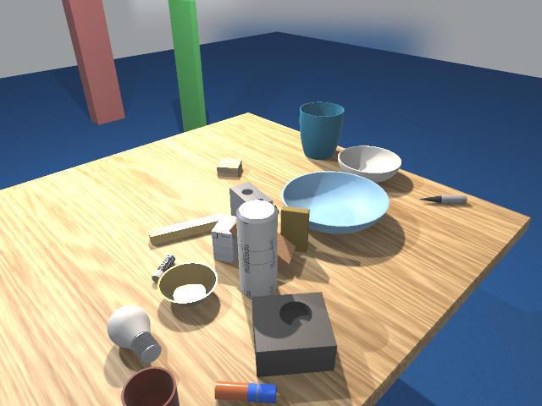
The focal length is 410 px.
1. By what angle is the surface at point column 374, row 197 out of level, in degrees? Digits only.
53
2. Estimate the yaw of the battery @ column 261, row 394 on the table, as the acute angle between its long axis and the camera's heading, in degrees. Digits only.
86
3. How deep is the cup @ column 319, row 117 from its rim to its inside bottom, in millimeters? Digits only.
105
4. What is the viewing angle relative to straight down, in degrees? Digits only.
58
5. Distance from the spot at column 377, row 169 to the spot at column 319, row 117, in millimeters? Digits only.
171
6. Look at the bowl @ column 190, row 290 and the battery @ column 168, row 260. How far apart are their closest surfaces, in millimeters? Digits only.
17
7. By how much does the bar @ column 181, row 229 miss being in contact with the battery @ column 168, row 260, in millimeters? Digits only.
51
